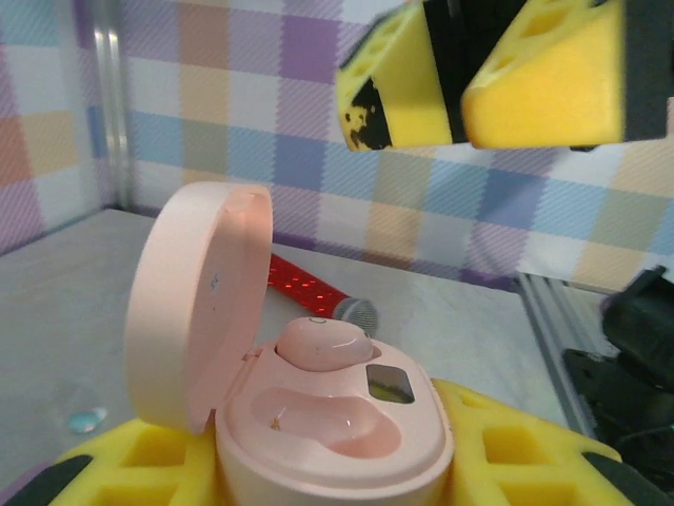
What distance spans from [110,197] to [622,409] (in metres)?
0.83

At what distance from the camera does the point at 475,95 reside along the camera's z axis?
100 millimetres

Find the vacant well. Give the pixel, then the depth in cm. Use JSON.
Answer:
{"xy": [326, 422], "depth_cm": 6.7}

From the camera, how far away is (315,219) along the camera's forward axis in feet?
2.43

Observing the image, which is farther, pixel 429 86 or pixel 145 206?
pixel 145 206

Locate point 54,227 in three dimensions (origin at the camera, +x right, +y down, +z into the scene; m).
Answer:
(-0.446, -0.044, 0.661)

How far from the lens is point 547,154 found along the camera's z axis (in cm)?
61.8

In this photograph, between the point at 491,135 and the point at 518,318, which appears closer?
the point at 491,135

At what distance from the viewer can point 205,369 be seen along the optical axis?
6.2 cm

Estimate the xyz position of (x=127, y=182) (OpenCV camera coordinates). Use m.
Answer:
(-0.380, -0.134, 0.770)

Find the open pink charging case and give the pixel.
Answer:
[337,448]

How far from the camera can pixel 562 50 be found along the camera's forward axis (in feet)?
0.31

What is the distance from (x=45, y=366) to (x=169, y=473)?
1.376 feet

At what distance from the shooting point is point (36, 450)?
310 mm

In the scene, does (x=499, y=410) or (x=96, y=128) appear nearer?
(x=499, y=410)

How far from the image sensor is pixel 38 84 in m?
0.59

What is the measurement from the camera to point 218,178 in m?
0.75

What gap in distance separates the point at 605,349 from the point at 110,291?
2.051 ft

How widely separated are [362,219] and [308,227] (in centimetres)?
10.1
